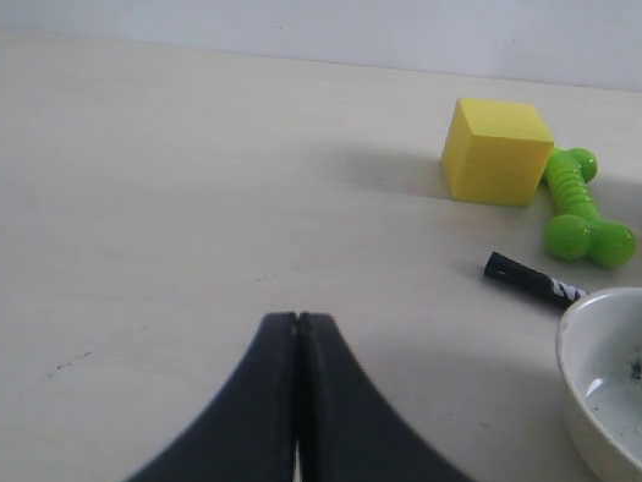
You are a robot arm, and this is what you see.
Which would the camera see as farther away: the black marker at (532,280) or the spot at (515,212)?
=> the spot at (515,212)
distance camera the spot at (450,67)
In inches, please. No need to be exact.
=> 27 in
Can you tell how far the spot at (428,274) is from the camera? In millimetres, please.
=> 398 mm
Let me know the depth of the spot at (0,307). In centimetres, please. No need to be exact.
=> 34 cm
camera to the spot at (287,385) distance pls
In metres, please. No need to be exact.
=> 0.09 m
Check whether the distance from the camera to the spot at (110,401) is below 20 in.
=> yes
